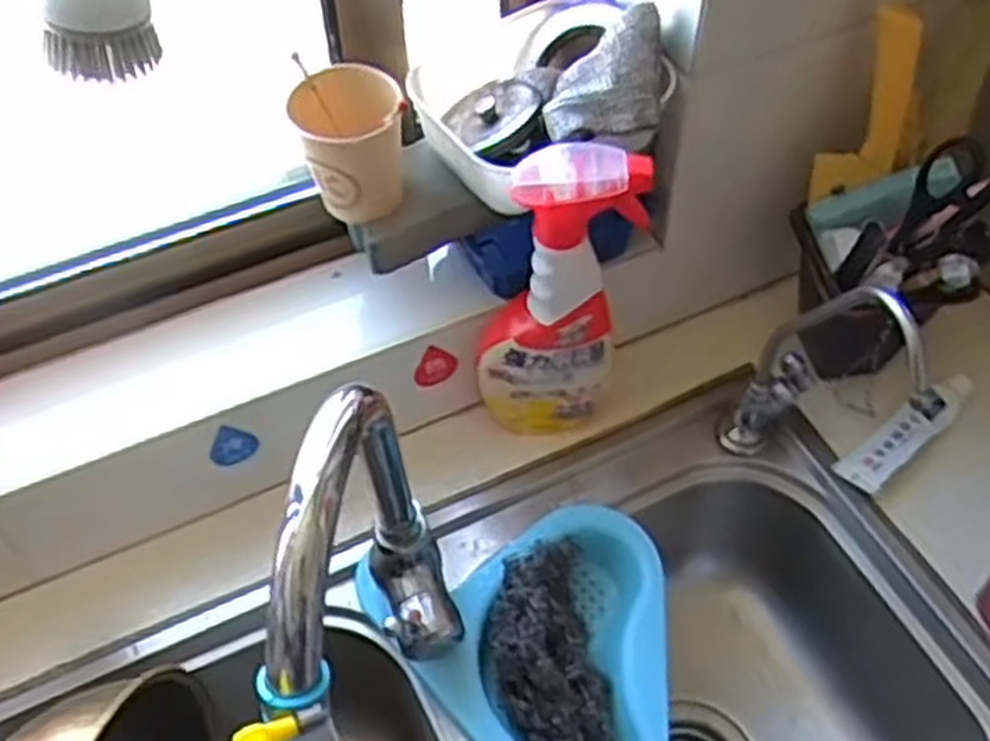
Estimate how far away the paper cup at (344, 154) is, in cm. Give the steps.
Edges: (345, 63), (345, 224)
Physical span ~ 10.5 cm
Span in the image = 224 - 63 = 161 px
Focal length ~ 1000 px
Depth = focal length * physical span / span in the image = 1000 * 10.5 / 161 = 65.2 cm
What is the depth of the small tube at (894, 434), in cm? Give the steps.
Edges: (849, 483), (968, 377)
Physical span ~ 12.7 cm
Span in the image = sqrt((968 - 849)**2 + (483 - 377)**2) = 159 px
Depth = focal length * physical span / span in the image = 1000 * 12.7 / 159 = 79.9 cm
